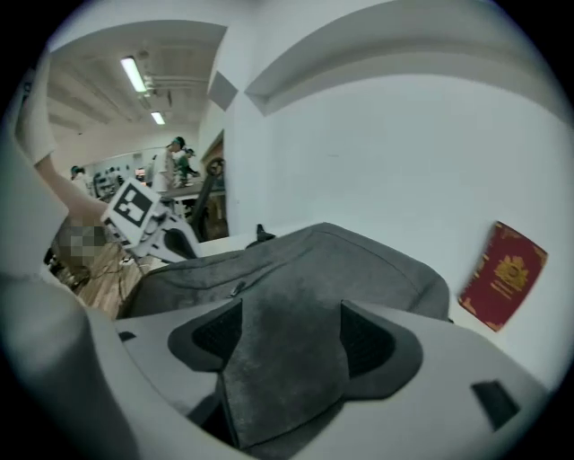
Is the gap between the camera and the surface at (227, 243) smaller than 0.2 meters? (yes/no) no
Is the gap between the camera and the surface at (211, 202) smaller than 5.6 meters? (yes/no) yes
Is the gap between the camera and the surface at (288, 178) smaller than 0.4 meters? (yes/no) no
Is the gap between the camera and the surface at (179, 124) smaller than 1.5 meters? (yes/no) no
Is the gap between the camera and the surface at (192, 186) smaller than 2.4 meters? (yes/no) yes
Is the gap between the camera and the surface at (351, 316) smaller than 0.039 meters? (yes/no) no
